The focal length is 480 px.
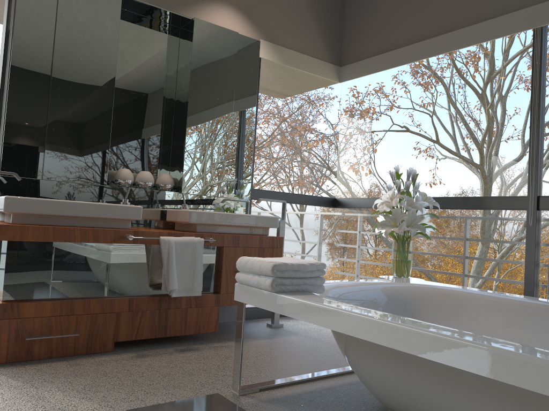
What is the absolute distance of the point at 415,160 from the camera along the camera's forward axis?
593 centimetres

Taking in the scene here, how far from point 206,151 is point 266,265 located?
70.3 inches

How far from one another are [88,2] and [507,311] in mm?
3093

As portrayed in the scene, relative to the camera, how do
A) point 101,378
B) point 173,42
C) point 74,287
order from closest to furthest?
point 101,378 → point 74,287 → point 173,42

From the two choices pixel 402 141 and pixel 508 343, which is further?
pixel 402 141

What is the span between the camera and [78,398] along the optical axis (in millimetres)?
2020

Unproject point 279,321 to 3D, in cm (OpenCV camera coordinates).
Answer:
(4, 94, 371)

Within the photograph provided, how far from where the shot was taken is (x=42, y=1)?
2954mm

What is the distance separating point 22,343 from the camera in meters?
2.47

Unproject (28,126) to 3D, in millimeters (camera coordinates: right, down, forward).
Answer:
(-1501, -457, 2904)

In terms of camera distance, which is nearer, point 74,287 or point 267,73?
point 74,287

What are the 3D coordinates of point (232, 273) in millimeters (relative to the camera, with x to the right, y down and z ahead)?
(-287, 498, 3236)

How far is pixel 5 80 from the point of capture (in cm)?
289

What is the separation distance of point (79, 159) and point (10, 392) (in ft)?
4.90

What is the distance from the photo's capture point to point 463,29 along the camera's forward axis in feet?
11.5

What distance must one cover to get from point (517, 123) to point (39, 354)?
15.9 ft

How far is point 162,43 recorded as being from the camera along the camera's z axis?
3.67 m

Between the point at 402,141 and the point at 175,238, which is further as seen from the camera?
the point at 402,141

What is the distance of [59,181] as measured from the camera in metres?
3.01

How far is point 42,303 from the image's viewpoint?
99.3 inches

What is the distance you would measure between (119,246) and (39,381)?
2.81 ft

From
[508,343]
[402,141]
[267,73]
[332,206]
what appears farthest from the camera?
[267,73]

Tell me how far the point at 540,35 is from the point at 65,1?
306 cm
